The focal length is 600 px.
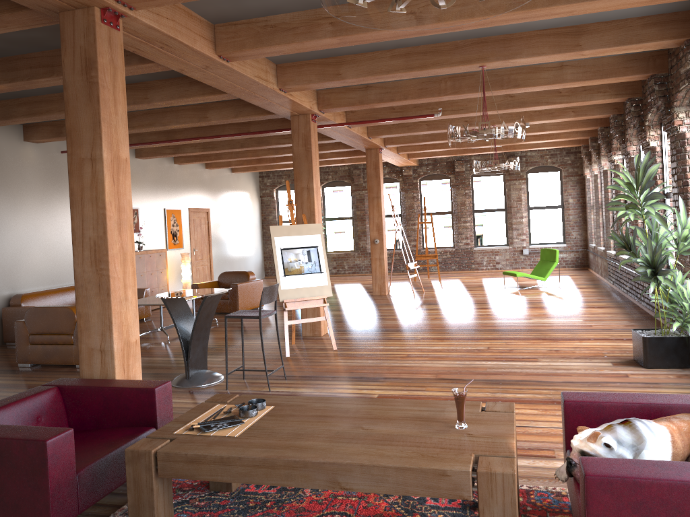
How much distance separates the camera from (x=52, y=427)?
2.99 metres

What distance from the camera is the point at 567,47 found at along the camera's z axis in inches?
233

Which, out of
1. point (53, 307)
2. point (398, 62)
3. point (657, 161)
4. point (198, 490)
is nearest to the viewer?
point (198, 490)

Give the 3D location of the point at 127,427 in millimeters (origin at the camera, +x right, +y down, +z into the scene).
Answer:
(-1343, 1210, 3678)

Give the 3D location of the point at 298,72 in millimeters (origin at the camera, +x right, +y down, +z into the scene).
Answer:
(-525, -1781, 6696)

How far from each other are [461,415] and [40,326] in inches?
239

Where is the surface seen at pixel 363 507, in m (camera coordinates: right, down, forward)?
(0.10, 1.48, 3.19)

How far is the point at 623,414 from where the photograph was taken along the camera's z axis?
293 centimetres

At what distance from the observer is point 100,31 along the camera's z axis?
401cm

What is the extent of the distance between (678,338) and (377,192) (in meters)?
7.48

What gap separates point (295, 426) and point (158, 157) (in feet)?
34.0

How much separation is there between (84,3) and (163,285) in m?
9.12

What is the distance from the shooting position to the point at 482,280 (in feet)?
47.5

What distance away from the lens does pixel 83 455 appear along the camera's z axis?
322 centimetres

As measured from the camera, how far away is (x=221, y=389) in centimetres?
579

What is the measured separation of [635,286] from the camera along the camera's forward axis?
9.82m

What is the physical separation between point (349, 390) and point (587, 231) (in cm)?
1222

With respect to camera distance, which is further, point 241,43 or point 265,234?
point 265,234

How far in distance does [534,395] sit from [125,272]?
346 cm

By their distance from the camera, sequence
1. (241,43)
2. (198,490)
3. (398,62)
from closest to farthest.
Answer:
(198,490), (241,43), (398,62)

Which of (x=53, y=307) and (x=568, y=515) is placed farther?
(x=53, y=307)

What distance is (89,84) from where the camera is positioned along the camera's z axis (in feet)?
13.1

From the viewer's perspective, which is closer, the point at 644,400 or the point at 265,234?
the point at 644,400
